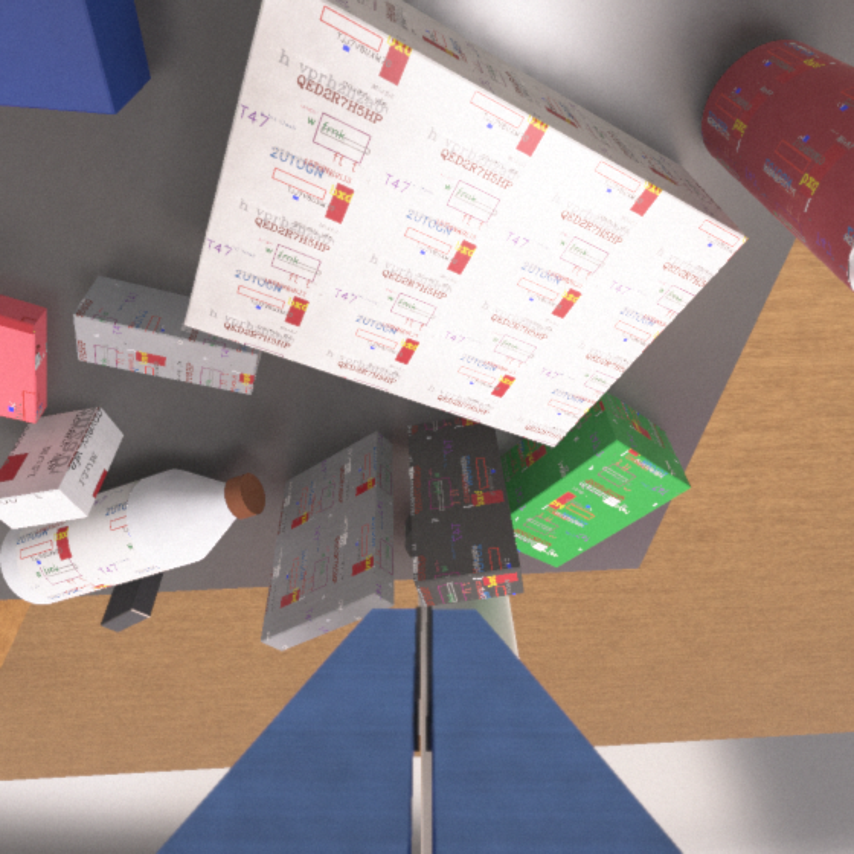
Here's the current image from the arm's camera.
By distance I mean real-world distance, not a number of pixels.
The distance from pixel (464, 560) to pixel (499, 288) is 158 mm.
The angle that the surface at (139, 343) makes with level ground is 0°.
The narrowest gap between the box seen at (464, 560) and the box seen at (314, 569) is 15 mm.
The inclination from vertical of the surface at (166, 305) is 0°.
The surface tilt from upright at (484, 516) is 0°.
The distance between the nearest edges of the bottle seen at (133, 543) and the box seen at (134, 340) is 85 mm.
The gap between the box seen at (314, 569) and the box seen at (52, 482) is 118 mm.
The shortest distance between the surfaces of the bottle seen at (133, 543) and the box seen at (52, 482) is 26 mm.
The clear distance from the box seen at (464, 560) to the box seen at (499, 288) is 48 mm.
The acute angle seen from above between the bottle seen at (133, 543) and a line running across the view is 22°.
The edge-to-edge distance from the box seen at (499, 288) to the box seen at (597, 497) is 48 mm.
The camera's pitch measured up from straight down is 45°.
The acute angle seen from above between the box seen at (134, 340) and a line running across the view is 19°.
